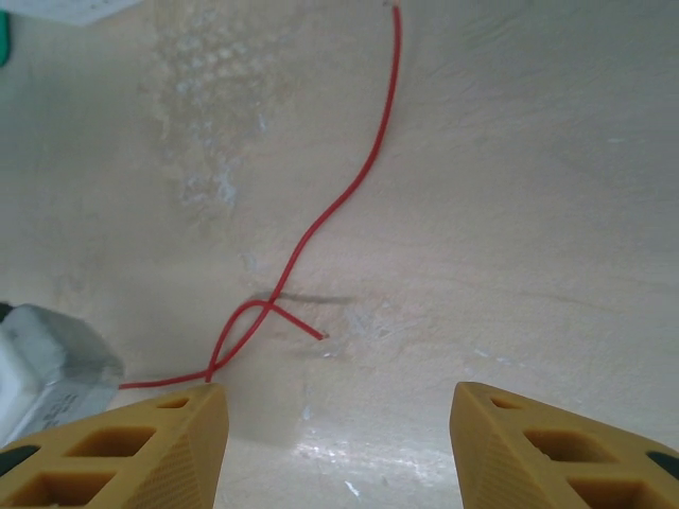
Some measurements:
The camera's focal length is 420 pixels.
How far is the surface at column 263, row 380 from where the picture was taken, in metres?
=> ~0.233 metres
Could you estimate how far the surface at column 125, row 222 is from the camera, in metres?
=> ~0.273 metres
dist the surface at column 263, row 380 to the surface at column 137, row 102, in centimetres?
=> ~19.4 centimetres
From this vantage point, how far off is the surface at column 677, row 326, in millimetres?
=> ~163 millimetres
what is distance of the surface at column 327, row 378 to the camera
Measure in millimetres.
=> ~219 millimetres
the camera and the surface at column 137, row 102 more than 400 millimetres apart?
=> Nope
